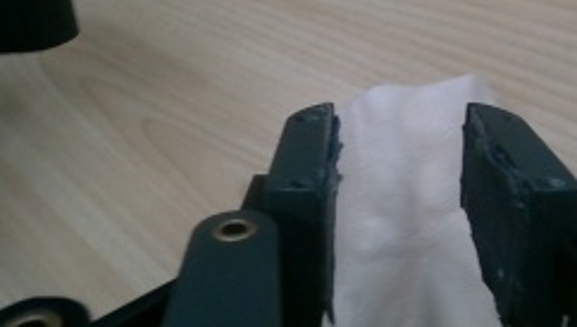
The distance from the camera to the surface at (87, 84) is 9.6 in.
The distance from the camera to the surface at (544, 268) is 2.8 in.
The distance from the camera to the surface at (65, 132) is 9.1 in.
